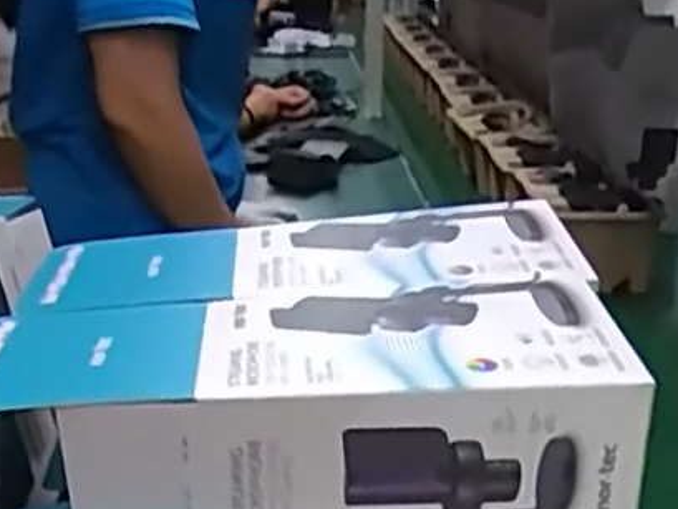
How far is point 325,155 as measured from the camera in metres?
1.897

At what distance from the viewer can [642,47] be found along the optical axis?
151.1 centimetres

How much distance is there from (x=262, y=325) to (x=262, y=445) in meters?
0.100

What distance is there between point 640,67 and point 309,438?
1.125 meters

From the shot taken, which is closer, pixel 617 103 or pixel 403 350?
pixel 403 350

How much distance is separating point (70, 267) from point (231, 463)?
25.9 cm

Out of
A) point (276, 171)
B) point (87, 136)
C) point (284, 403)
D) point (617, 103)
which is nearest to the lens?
point (284, 403)

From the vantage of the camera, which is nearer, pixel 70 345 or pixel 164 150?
pixel 70 345

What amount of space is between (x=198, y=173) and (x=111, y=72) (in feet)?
0.454

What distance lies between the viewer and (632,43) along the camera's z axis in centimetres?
151.1

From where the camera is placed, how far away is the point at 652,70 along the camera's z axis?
1521mm

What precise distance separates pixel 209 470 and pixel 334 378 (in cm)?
7.9

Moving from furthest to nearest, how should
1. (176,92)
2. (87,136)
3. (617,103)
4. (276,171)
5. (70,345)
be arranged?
(276,171) > (617,103) > (87,136) > (176,92) > (70,345)

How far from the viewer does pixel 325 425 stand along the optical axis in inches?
21.20

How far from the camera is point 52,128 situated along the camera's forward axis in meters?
1.181

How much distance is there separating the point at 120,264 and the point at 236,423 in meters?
0.256

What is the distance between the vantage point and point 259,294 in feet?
2.217

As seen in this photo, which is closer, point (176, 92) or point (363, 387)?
point (363, 387)

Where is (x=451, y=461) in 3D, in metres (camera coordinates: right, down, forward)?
(0.058, 0.107, 0.552)

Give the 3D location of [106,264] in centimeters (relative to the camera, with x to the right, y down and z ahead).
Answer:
(-16.0, 0.7, 75.5)

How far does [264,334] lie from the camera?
24.13 inches

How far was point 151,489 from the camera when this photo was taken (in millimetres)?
552

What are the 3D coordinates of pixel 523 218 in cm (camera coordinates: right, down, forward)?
(13.5, -2.6, 79.4)
